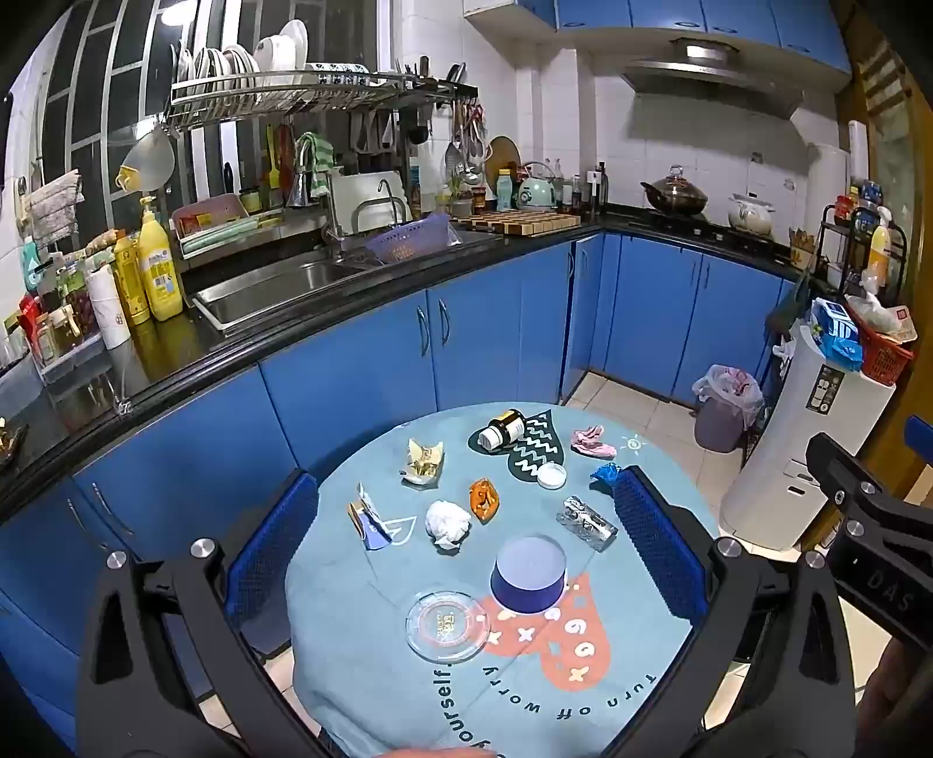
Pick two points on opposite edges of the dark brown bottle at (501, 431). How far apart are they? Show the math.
Actual size ≈ 7.8 cm
Endpoints: (479, 444), (524, 419)
Apparent size = √((524 − 479)² + (444 − 419)²) = 51 px
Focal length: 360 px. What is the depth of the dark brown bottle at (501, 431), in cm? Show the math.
Distance = focal length × actual size ÷ apparent size = 360 × 7.8 ÷ 51 = 55.1 cm
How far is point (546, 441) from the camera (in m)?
0.550
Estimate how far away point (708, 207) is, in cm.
145.4
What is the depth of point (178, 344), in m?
0.490
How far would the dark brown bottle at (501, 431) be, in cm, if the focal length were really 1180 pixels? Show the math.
Distance = focal length × actual size ÷ apparent size = 1180 × 7.8 ÷ 51 = 180.5 cm
